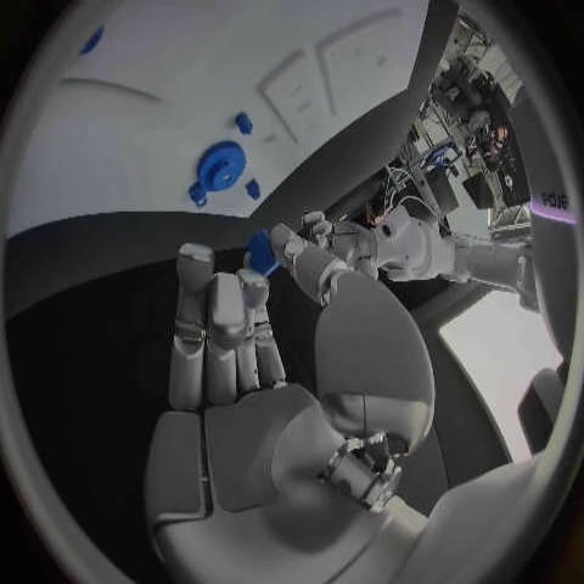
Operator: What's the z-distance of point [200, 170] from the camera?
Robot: Roughly 14.6 cm.
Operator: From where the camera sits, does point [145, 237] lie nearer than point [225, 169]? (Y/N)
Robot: N.
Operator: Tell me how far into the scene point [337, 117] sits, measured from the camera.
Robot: Roughly 18.8 cm.
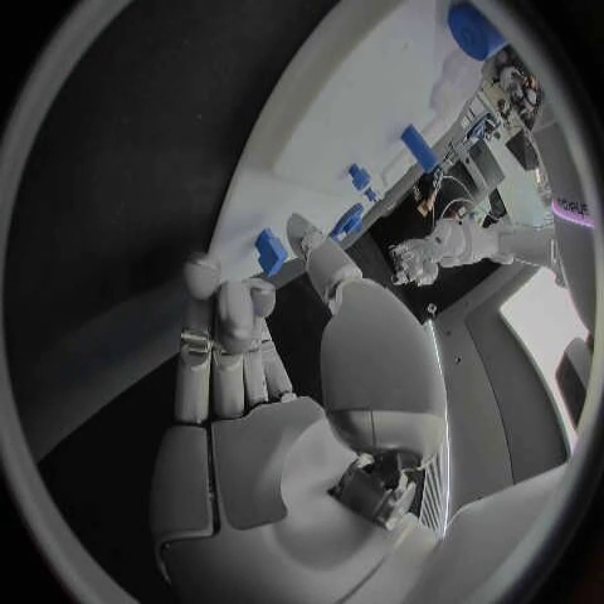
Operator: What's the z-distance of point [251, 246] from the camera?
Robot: Roughly 13.7 cm.
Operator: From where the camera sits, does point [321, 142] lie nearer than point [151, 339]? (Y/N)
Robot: Y.
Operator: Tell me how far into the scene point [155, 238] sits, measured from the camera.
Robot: Roughly 6.8 cm.
